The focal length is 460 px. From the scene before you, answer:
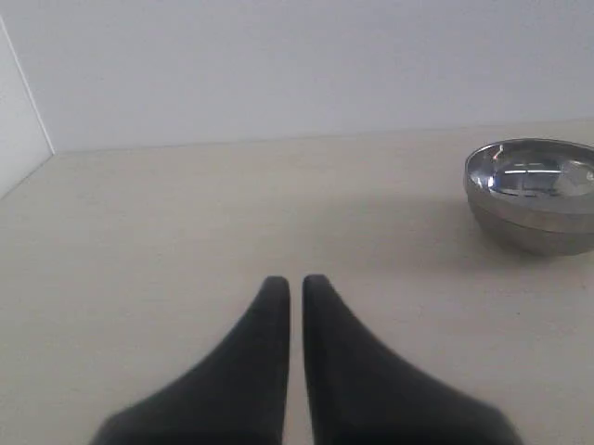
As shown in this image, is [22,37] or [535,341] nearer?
[535,341]

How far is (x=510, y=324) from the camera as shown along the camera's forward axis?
0.349 m

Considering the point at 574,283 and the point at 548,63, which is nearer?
the point at 574,283

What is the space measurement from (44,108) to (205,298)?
0.449 meters

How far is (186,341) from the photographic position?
35.5 cm

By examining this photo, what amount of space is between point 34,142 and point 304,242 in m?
0.451

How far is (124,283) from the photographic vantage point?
419 mm

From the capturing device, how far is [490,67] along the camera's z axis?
60.0cm

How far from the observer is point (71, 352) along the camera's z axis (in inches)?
13.94

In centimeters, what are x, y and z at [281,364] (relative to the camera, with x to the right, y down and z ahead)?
(-0.3, 3.5, 9.9)

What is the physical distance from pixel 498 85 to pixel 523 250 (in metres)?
0.295

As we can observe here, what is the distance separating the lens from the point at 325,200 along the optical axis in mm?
519

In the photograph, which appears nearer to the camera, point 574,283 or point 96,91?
point 574,283

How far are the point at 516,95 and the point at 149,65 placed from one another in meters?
0.495

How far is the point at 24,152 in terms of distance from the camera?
25.05 inches

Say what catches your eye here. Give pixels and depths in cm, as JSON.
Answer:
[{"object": "smooth bowl", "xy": [534, 194], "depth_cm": 42.4}]

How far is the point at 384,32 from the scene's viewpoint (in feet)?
1.907

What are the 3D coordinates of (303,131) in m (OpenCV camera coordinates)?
(0.013, -0.104, 0.667)
